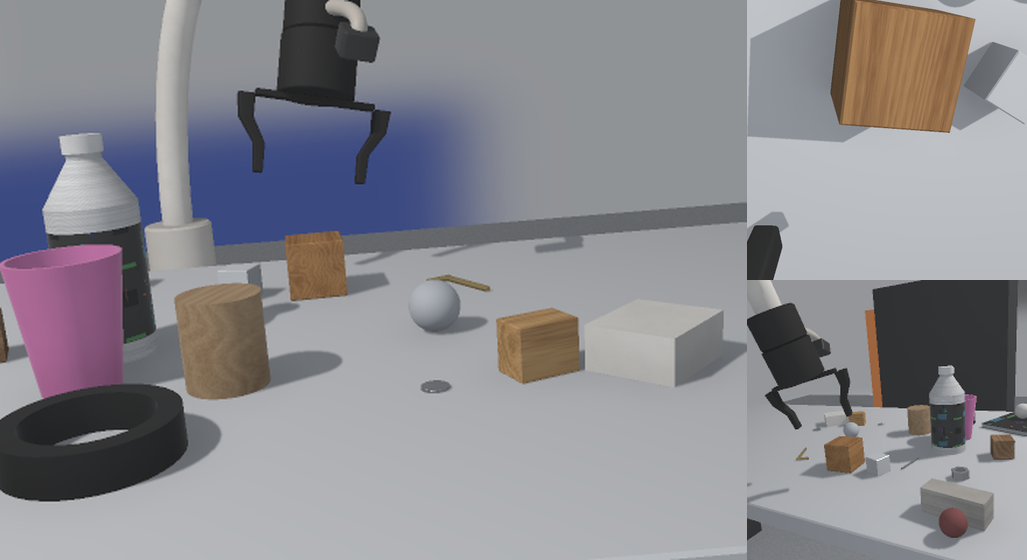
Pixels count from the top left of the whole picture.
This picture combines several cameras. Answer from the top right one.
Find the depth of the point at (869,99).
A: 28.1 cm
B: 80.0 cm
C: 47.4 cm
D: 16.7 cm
D
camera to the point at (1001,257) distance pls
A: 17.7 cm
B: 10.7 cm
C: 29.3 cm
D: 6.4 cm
C
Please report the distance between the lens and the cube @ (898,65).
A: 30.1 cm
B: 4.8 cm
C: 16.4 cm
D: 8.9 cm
C
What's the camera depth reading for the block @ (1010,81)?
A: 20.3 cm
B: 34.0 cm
A
